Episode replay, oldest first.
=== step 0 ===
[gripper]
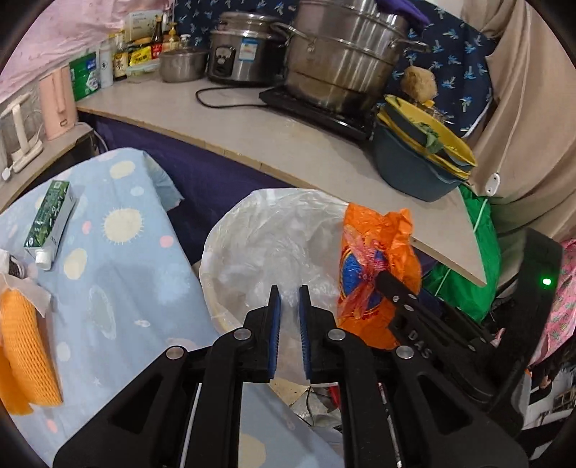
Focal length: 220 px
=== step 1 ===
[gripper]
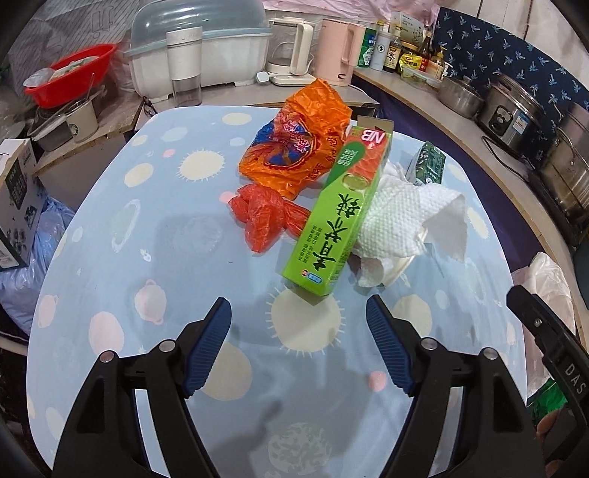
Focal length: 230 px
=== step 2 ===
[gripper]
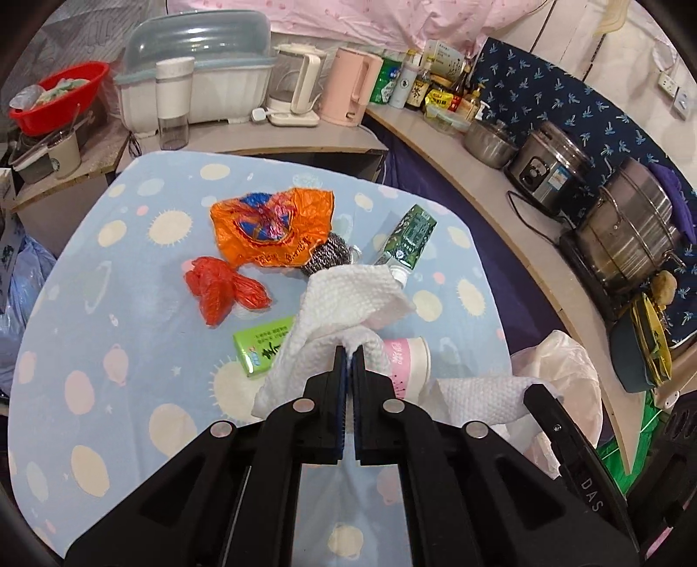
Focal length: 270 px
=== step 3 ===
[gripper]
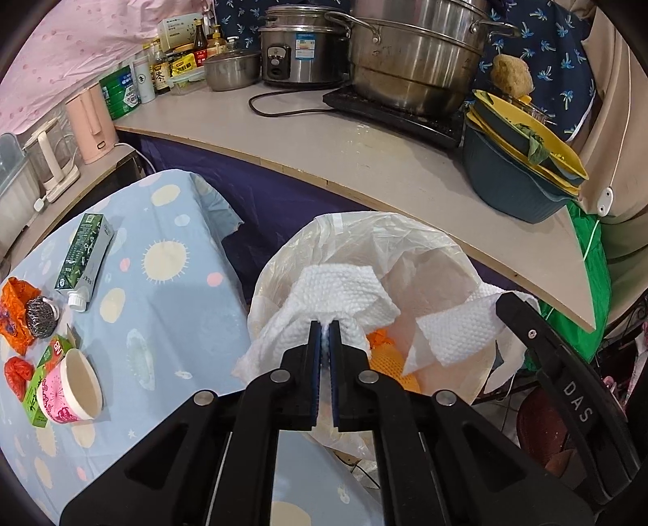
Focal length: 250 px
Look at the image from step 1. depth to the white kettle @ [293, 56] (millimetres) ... 521
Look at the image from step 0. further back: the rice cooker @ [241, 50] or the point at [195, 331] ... rice cooker @ [241, 50]
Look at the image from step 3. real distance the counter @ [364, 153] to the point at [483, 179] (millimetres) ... 191
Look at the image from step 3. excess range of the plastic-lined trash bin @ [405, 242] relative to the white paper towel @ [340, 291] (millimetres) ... 136
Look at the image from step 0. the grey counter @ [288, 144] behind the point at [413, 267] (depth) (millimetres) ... 207
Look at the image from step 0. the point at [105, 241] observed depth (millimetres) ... 224
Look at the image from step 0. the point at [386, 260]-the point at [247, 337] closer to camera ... point at [247, 337]
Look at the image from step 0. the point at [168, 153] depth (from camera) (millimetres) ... 506
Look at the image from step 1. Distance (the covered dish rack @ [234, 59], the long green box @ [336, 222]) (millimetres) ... 569
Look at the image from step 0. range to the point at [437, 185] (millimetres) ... 343
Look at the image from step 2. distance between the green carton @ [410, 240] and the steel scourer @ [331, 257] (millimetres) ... 110
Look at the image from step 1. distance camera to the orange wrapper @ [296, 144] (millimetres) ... 216
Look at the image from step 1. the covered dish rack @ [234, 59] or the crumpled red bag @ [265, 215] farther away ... covered dish rack
